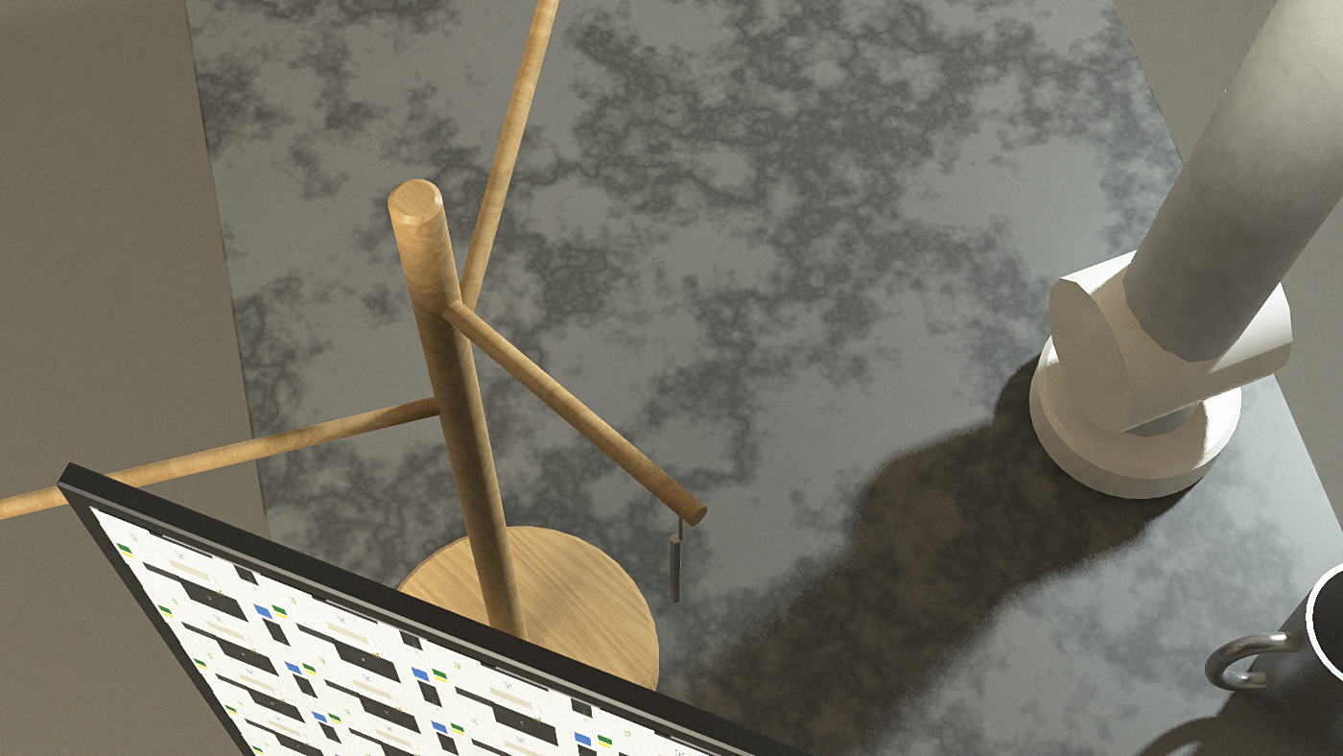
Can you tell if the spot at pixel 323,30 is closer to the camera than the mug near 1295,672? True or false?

false

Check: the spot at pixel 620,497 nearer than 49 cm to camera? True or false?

false

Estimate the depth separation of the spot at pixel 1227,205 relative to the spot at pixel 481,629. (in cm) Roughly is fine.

approximately 29 cm

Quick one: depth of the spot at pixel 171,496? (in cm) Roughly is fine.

approximately 193 cm

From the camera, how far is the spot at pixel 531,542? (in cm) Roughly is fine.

approximately 105 cm

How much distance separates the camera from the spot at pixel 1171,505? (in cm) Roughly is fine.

approximately 108 cm

